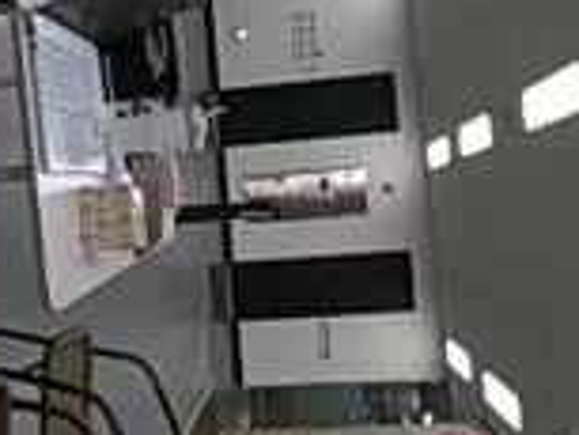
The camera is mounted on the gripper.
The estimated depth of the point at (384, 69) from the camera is 796.1 cm.
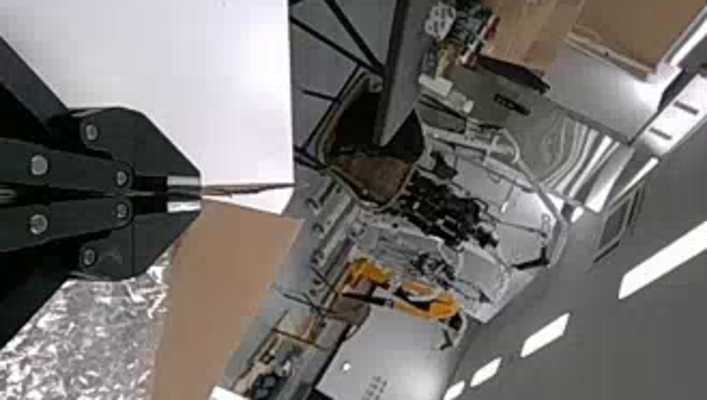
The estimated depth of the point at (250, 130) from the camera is 54.6 cm.
